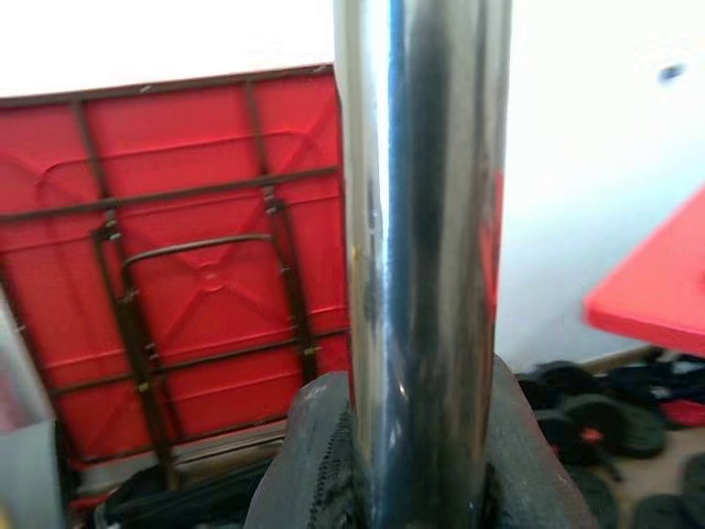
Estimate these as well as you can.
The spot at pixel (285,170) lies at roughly 98 cm from the camera.
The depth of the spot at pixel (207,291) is 101 cm.
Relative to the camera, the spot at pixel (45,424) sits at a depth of 96 cm.
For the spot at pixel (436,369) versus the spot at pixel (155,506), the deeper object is the spot at pixel (155,506).
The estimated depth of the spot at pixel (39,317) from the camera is 95 cm.
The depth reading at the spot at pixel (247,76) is 91 cm.
